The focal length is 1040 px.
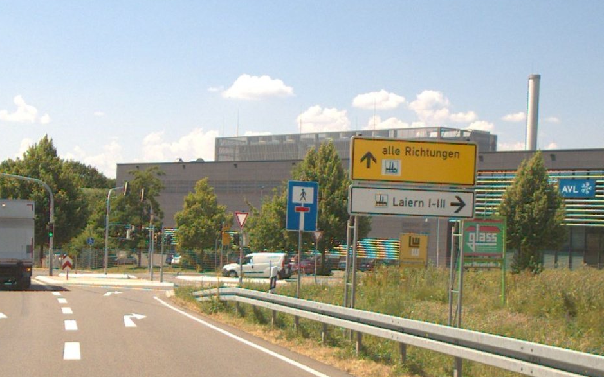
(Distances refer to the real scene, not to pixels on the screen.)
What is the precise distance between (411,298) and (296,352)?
24.2 meters

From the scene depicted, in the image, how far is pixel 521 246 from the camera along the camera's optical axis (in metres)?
74.1

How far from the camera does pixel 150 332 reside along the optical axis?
2044cm

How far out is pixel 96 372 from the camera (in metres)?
13.5

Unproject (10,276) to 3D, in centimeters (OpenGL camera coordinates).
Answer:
(-1194, -340, -4164)

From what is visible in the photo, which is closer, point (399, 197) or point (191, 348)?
point (191, 348)

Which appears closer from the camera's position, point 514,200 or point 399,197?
point 399,197

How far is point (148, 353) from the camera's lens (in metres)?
16.2

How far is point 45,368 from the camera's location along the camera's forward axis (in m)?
13.7

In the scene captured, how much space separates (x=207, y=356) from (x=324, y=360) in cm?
180

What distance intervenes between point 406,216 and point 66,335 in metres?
6.69

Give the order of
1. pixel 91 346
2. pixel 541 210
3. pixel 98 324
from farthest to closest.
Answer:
1. pixel 541 210
2. pixel 98 324
3. pixel 91 346

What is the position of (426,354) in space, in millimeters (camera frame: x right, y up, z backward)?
(1684, -2144, -14135)

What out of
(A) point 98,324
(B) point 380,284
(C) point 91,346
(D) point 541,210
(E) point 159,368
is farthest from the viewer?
(D) point 541,210

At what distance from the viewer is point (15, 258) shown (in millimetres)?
41338

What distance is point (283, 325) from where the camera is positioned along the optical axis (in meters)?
21.5

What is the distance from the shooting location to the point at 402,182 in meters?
18.3

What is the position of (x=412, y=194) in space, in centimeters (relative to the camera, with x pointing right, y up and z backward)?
(191, -10, -1829)

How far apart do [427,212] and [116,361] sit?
20.5 ft

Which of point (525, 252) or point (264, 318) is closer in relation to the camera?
point (264, 318)

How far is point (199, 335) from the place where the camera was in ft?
65.2

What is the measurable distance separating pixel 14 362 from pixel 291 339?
5846 millimetres

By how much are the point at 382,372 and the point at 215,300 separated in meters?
13.9
